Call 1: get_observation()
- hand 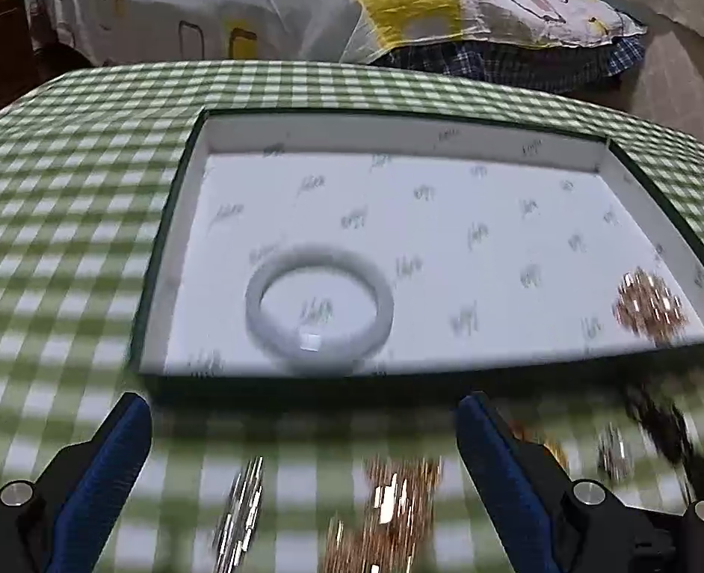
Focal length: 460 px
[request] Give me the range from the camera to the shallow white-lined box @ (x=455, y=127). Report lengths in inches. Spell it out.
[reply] Thirteen inches
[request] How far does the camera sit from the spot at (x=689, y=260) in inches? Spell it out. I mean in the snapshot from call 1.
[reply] Ten inches
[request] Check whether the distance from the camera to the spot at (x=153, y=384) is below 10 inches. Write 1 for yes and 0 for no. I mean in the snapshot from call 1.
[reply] 1
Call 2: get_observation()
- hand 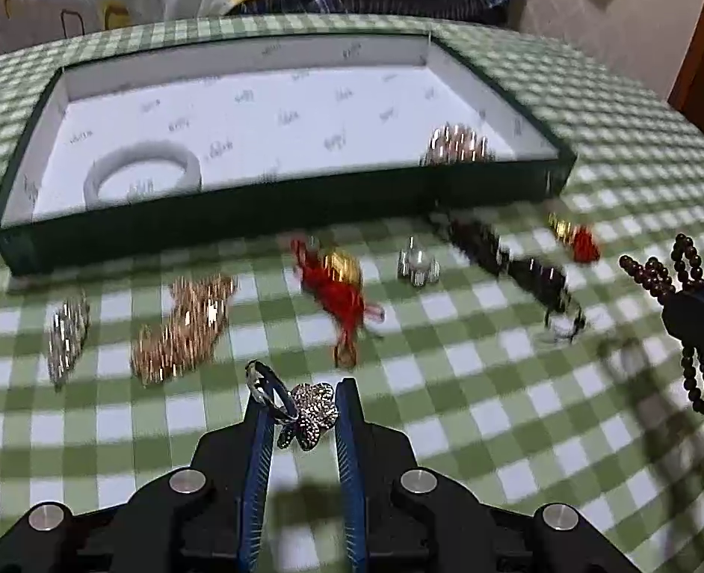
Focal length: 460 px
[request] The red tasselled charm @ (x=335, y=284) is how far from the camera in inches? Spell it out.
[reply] Eight inches
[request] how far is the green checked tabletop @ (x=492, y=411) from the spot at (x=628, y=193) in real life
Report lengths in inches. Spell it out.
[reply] Nine inches
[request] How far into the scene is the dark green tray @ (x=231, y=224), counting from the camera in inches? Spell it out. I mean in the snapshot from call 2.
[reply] Eight inches
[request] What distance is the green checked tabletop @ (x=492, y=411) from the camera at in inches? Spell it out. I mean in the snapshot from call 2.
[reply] Seven inches
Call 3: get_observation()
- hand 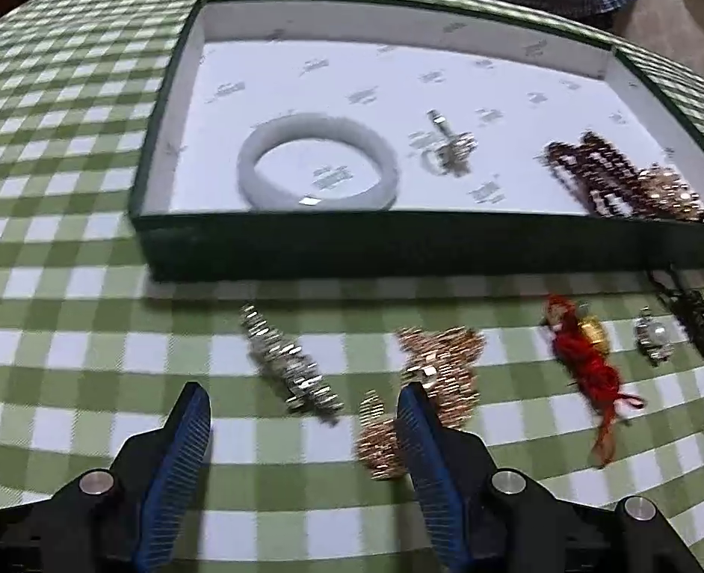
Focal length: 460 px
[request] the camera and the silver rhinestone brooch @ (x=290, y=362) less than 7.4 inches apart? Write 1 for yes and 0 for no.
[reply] 1
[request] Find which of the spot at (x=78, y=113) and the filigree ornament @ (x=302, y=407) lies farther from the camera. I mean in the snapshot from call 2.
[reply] The spot at (x=78, y=113)
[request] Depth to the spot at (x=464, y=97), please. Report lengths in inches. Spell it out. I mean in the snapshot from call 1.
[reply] Nineteen inches
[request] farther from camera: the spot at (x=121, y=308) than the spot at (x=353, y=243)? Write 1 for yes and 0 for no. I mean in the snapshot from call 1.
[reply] 0
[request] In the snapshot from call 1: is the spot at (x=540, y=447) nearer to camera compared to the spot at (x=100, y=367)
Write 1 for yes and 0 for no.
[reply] 1
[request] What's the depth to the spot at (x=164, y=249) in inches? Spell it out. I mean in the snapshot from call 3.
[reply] Five inches
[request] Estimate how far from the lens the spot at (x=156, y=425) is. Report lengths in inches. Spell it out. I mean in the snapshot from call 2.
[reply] Six inches
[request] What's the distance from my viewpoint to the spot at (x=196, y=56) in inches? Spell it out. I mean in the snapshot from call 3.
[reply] Nine inches
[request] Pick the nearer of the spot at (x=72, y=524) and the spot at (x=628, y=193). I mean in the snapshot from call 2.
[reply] The spot at (x=72, y=524)
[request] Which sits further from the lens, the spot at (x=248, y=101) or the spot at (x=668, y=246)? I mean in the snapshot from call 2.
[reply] The spot at (x=248, y=101)
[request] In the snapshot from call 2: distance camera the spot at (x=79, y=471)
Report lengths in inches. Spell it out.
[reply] Five inches
